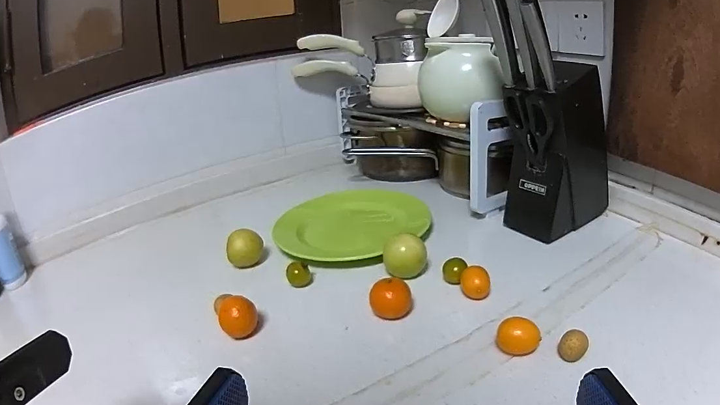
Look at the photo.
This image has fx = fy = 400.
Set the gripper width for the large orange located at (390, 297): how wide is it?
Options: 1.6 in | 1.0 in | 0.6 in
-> 1.6 in
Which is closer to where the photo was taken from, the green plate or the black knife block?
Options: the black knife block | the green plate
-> the black knife block
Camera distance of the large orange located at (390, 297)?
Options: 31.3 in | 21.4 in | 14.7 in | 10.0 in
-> 14.7 in
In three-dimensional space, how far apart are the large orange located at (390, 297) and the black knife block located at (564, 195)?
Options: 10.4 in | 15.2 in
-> 10.4 in
